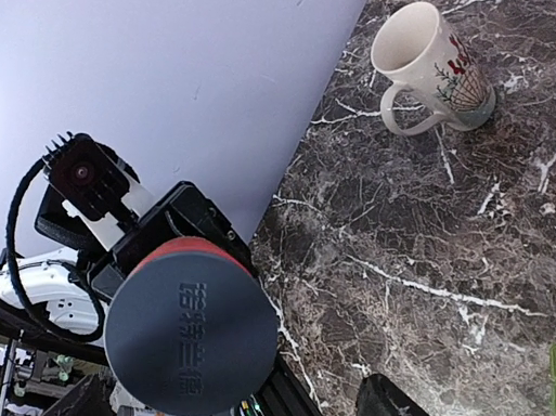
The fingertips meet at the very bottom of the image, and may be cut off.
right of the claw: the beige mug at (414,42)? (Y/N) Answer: Y
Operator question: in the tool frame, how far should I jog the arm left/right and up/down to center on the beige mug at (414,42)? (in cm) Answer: right by 19.6 / up by 10.2
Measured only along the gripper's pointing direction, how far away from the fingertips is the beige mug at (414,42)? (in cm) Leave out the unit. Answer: 32.7
